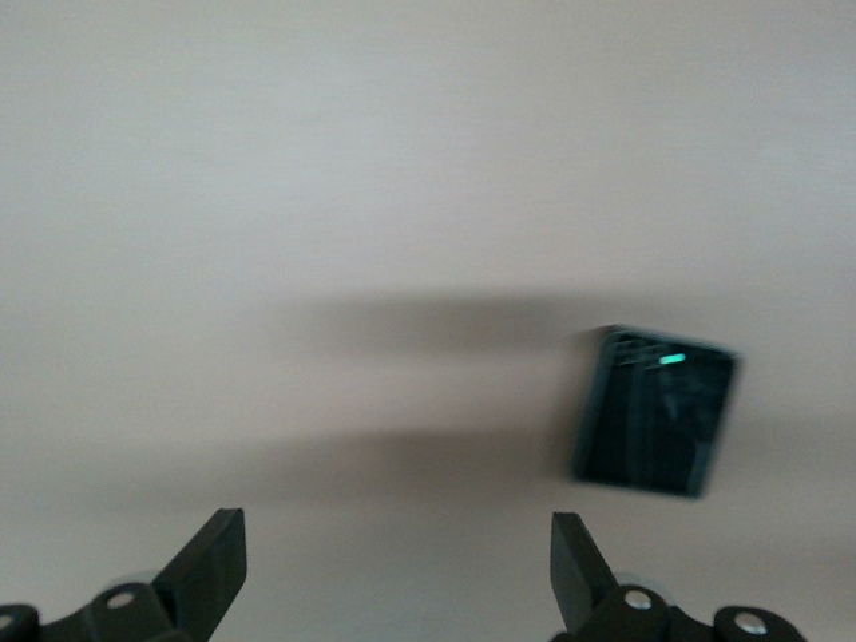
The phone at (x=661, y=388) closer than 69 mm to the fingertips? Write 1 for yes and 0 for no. 0
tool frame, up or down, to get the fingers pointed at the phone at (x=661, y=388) up
